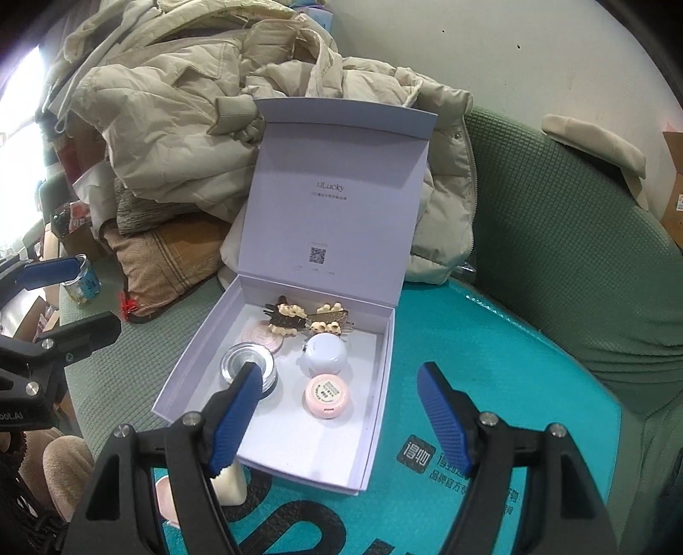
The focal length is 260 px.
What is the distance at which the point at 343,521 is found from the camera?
0.621ft

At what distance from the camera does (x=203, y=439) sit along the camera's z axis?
6.5cm

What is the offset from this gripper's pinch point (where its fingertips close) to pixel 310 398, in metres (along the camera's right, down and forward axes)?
(-0.030, 0.073, 0.132)

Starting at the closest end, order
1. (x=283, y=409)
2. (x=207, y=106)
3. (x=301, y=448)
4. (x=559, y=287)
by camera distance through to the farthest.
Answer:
(x=301, y=448)
(x=283, y=409)
(x=207, y=106)
(x=559, y=287)

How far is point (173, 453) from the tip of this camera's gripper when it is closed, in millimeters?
90

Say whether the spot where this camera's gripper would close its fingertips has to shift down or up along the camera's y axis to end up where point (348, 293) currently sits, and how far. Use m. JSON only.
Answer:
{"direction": "up", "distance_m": 0.038}

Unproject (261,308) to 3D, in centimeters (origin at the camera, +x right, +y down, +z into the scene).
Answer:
(-11.3, 1.9, 37.1)

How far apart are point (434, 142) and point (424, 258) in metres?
0.198

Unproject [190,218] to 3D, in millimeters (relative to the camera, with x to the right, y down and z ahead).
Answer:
(-256, -133, 388)

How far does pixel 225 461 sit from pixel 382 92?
45.9cm

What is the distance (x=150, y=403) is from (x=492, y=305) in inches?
21.87

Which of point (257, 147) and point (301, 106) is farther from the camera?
point (257, 147)

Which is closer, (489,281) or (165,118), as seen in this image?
(165,118)

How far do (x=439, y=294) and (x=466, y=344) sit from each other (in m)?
0.105

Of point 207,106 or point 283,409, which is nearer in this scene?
point 283,409

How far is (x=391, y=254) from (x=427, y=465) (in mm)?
250

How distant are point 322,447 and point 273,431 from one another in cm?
5.4

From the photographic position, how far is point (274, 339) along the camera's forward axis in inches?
12.72

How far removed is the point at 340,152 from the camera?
0.290 metres

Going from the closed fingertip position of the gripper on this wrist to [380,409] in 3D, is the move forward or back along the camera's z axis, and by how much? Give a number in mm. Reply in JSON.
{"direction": "forward", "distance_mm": 105}

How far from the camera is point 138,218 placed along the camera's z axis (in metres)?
0.325

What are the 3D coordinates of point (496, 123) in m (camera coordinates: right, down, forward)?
(0.251, -0.274, 0.294)

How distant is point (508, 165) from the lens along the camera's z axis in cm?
31.7

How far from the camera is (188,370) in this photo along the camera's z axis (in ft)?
0.830

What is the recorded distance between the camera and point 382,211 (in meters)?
0.297

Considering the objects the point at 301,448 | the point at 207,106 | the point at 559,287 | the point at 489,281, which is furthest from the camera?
the point at 489,281

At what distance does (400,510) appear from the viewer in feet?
0.651
